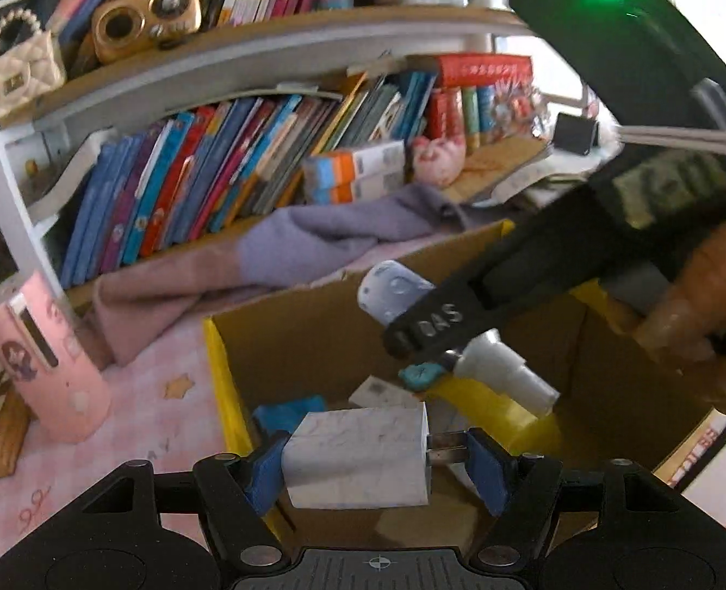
The z-distance from the camera to the surface at x=608, y=365 is 23.9 centimeters.
The z-distance from the camera to the surface at x=344, y=306 is 28.4 centimeters.
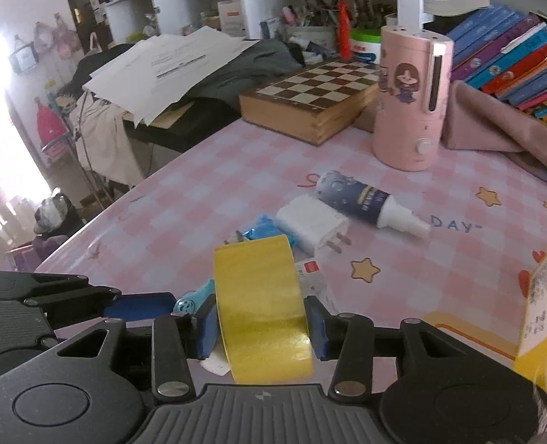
The z-distance from the camera to the surface at x=233, y=121 is 50.0 centimeters.
The z-distance from the camera to the surface at x=421, y=257 is 25.0 centimeters.
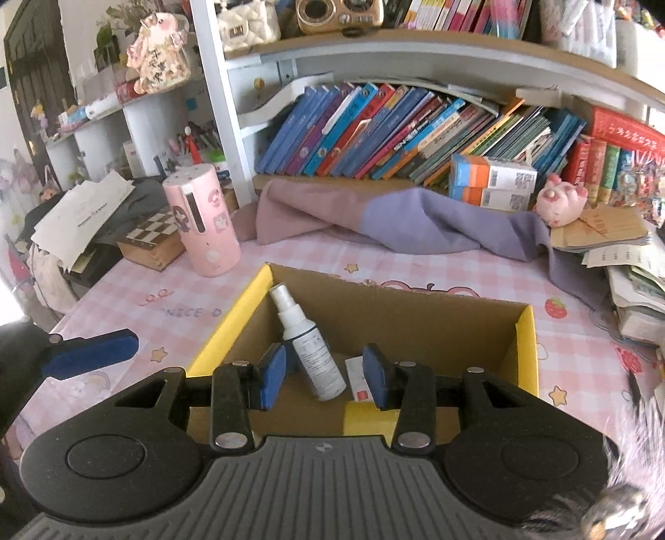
The z-distance from the camera to the surface at x=215, y=22 is 39.0 centimeters.
The z-distance from the camera to the surface at x=97, y=77 is 78.7 centimeters.
